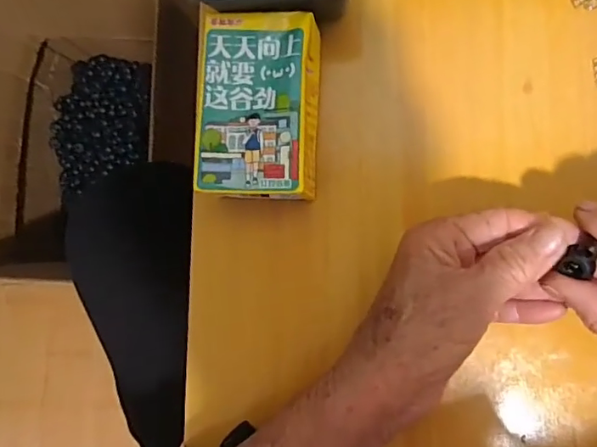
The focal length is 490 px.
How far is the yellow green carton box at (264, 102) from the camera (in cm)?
29.8
